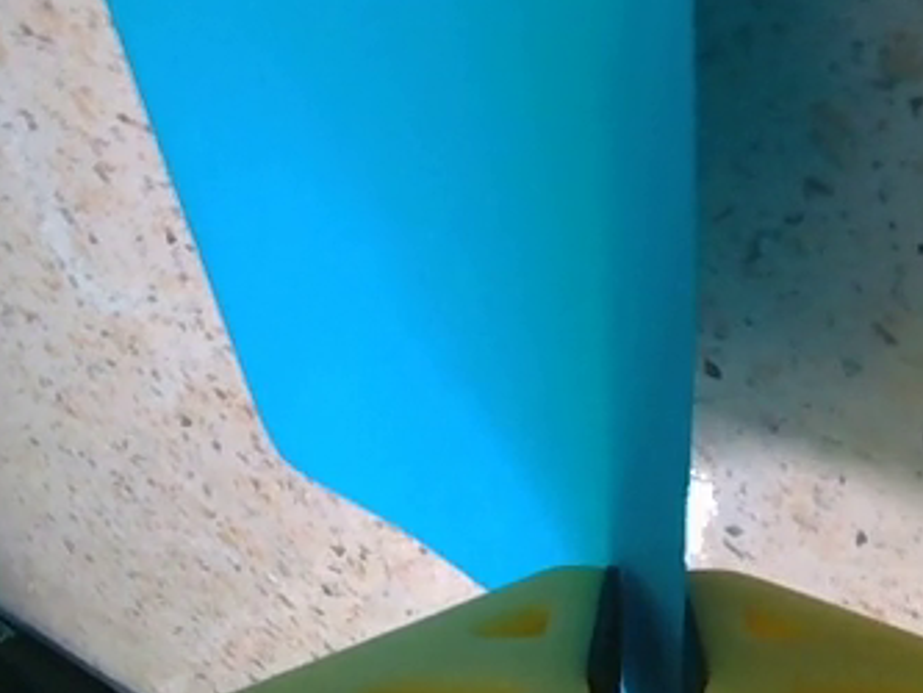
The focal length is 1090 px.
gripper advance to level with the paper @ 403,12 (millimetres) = 32
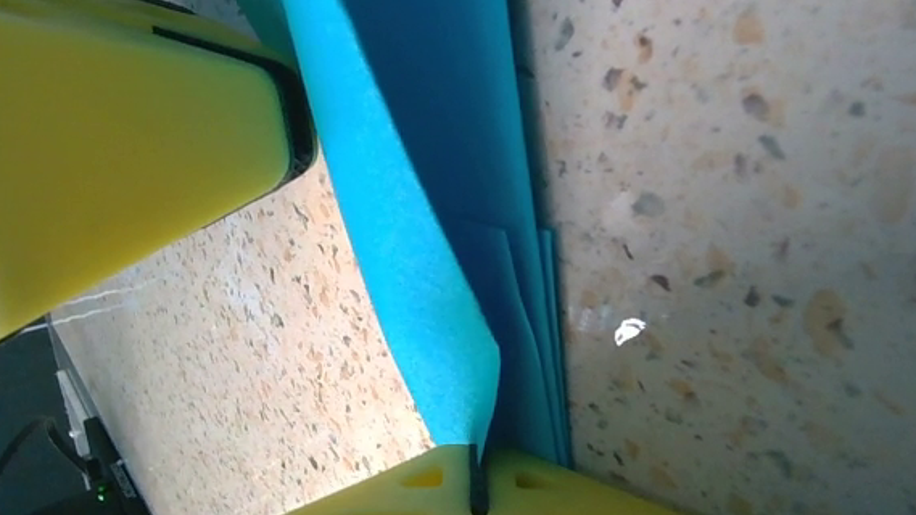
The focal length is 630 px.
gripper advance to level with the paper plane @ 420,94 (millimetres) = 9
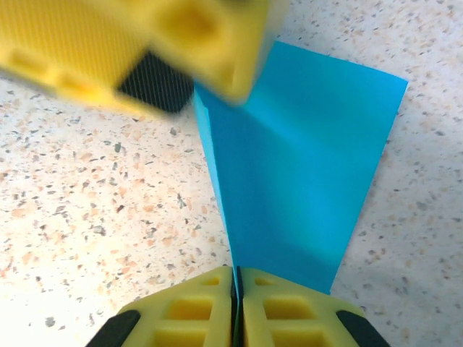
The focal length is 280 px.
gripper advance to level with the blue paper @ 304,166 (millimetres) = 45
